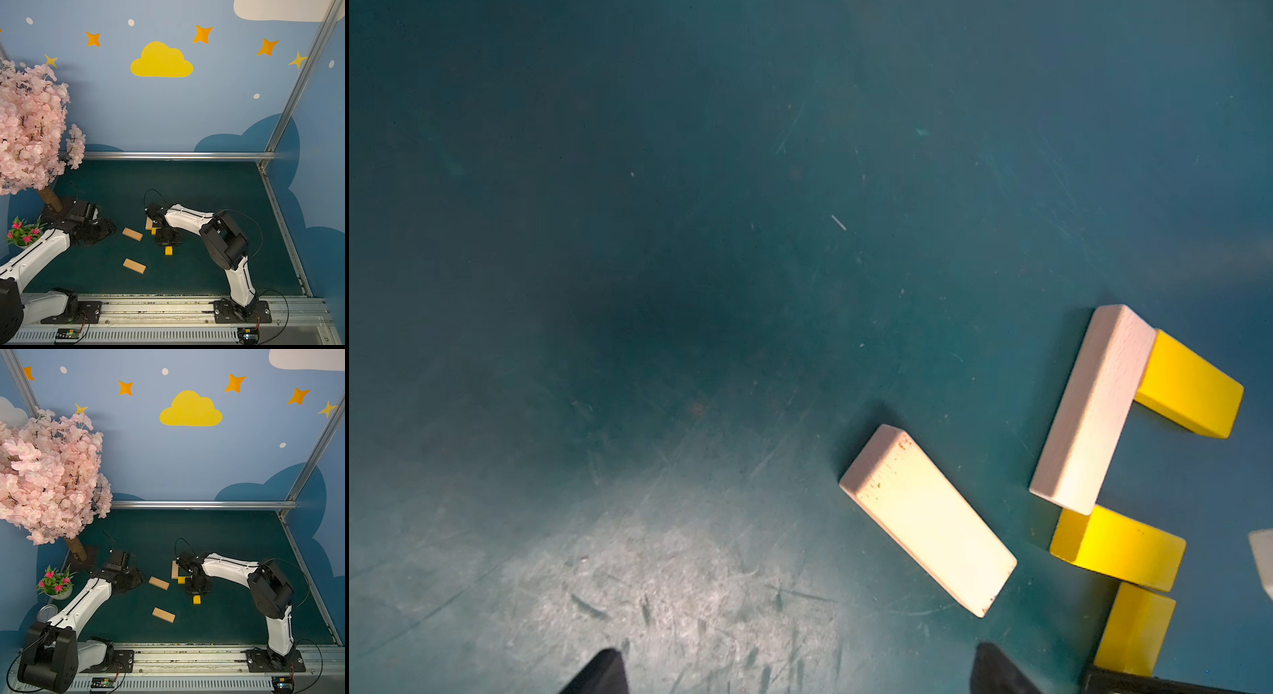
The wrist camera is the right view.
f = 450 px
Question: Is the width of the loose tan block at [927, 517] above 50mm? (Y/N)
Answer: N

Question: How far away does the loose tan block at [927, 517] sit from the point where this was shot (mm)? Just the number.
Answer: 172

